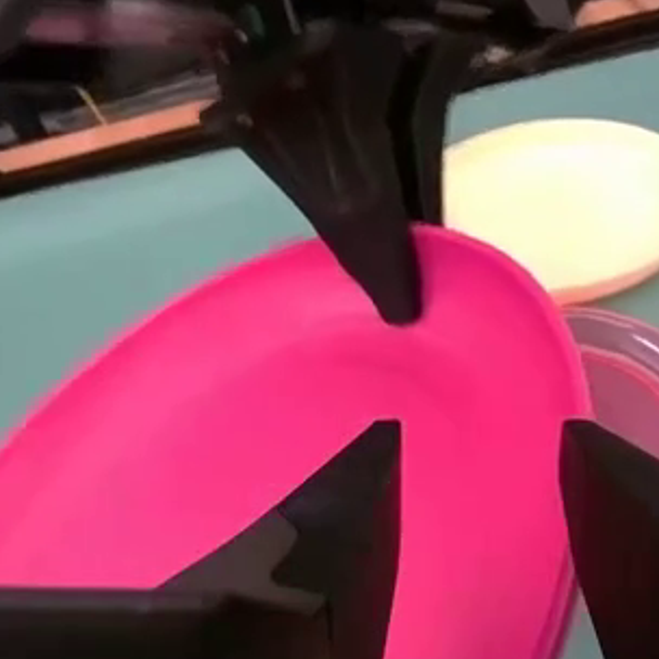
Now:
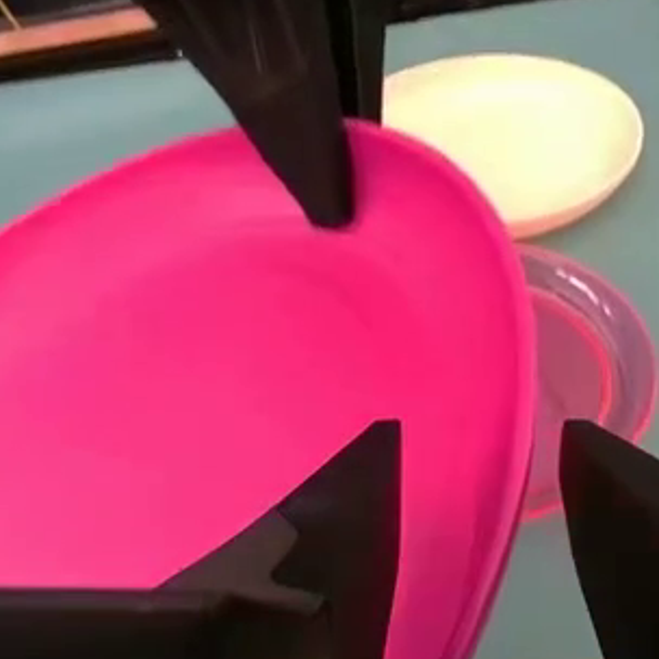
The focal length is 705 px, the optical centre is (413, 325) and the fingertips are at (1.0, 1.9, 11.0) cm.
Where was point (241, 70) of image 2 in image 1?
[320, 192]
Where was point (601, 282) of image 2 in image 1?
out of view
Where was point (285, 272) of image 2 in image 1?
[360, 362]
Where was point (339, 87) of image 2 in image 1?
[403, 196]
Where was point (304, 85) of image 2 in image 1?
[379, 196]
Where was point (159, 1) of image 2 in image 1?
[246, 137]
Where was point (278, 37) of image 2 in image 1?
[351, 163]
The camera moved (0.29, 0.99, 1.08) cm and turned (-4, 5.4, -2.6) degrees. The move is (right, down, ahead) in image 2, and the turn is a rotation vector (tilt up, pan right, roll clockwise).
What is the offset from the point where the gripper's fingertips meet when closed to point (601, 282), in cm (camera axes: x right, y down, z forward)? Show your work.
In image 1: out of view, so can't triangulate
Depth by eye ~ 33.8 cm
Right of the camera = (x - centre x) * depth / focal length = (601 - 413) * 33.8 / 705 = 9.0 cm
Down from the camera = (y - centre y) * depth / focal length = (282 - 325) * 33.8 / 705 = -2.1 cm
From the fingertips = (right, down, depth) - fingertips = (9.0, -2.1, 33.8) - (1.0, 1.9, 11.0) = (8.0, -4.0, 22.8) cm
Would closing now pinch that exact spot? no
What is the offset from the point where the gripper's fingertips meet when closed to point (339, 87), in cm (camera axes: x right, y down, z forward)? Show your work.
In image 1: (403, 196)
Lens distortion: small
Corrected for the turn = (403, 196) rotated by (4, -5.4, 2.6) degrees = (343, 142)
Disparity in y = 142 - 87 = 55 px
Pixels from centre = 142 - 325 = -183 px
Depth = (focal length * move down - pixels from centre * move ahead) / disparity = (705 * 0.99 - (-183) * 1.08) / 55 = (697.95 - (-197.64)) / 55 = 895.59 / 55 = 16.3 cm
Right of the camera = (x - centre x) * depth / focal length = (339 - 413) * 16.3 / 705 = -1.7 cm
Down from the camera = (y - centre y) * depth / focal length = (87 - 325) * 16.3 / 705 = -5.5 cm
From the fingertips = (right, down, depth) - fingertips = (-1.7, -5.5, 16.3) - (1.0, 1.9, 11.0) = (-2.7, -7.4, 5.3) cm
Would closing now pinch that exact spot? no
